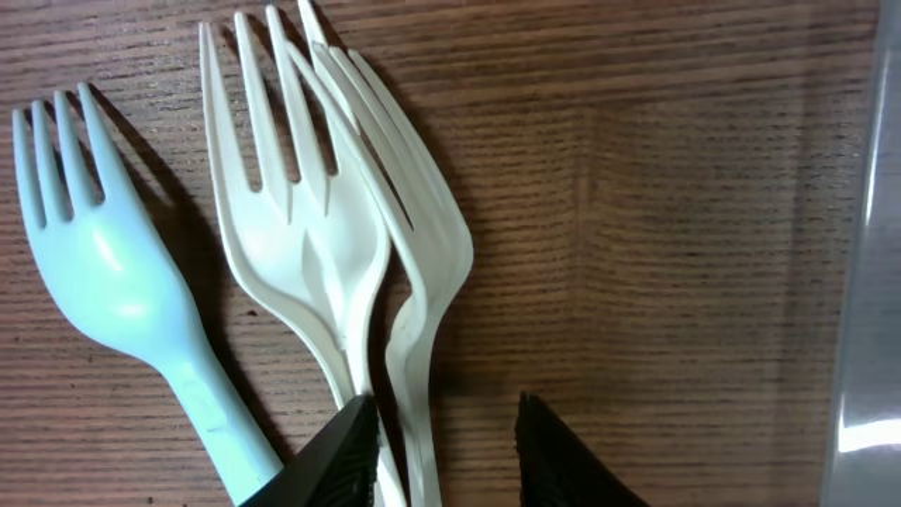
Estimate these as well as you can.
<question>Which way do you tap the pale blue fork at column 114, row 268, left or right in this view, to close the gap between it and the cream fork at column 421, row 254?</question>
<answer>right</answer>
<question>If the camera pans left, will the pale blue fork at column 114, row 268 drift toward the middle of the frame?</question>
<answer>yes</answer>
